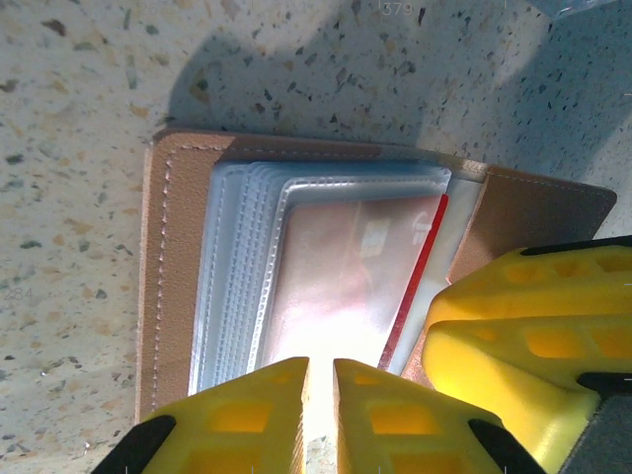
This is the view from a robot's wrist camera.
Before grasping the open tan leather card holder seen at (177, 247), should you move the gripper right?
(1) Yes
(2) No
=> (2) No
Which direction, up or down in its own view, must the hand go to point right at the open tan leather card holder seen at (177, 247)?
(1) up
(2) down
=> (1) up
